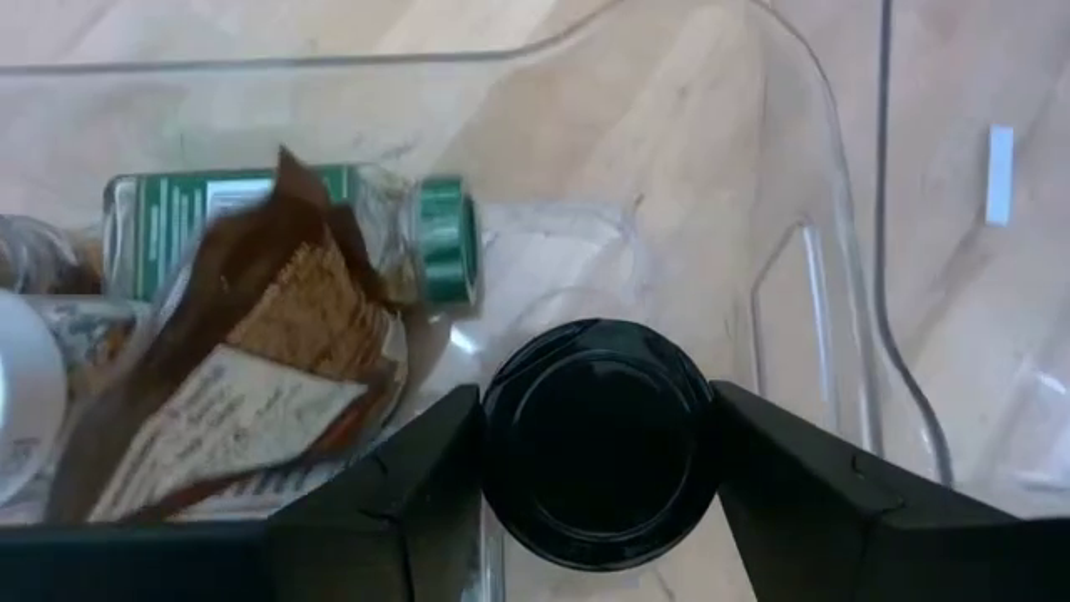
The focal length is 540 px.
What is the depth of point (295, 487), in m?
0.141
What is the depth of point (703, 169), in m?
0.214
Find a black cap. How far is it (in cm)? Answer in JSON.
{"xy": [599, 445], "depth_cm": 9.4}
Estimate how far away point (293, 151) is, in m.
0.210
